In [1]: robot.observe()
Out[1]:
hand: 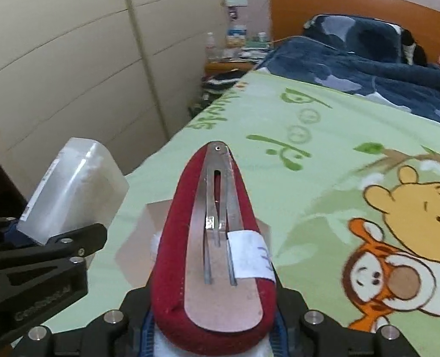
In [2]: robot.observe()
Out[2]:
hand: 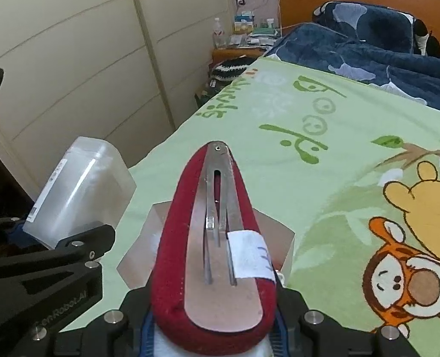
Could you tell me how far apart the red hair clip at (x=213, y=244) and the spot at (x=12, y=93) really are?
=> Around 1020 millimetres.
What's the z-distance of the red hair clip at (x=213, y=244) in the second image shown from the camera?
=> The depth is 94 millimetres.
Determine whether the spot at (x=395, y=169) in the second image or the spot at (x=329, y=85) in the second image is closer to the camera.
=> the spot at (x=395, y=169) in the second image
